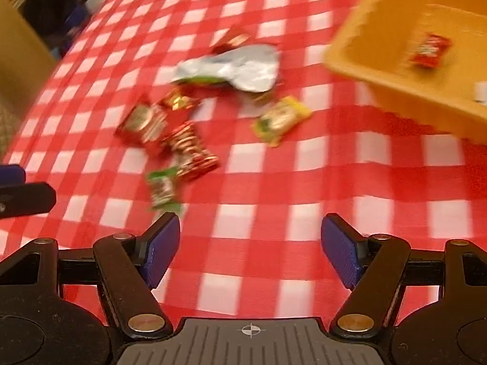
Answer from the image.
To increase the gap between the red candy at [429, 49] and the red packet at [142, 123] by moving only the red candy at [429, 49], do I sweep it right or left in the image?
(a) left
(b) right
b

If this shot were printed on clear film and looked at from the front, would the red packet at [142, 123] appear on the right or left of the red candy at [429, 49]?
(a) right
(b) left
b

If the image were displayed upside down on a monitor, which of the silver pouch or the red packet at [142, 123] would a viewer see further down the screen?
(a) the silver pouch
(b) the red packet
a

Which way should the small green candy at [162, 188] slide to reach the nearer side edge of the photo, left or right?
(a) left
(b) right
a

